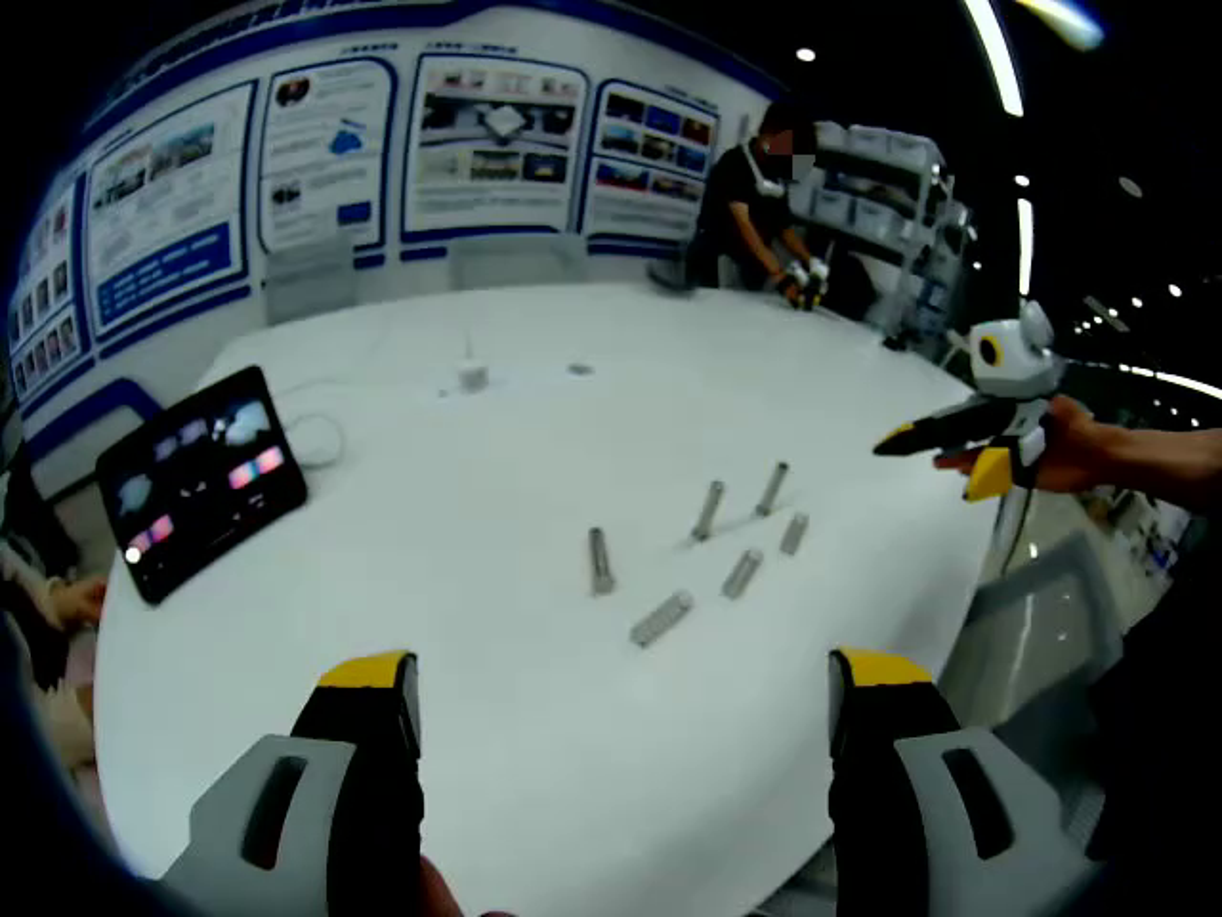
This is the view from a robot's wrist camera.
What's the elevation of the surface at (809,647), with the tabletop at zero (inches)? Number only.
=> 0.0
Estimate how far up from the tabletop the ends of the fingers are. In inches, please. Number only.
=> 5.2
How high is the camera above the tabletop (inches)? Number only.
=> 9.7
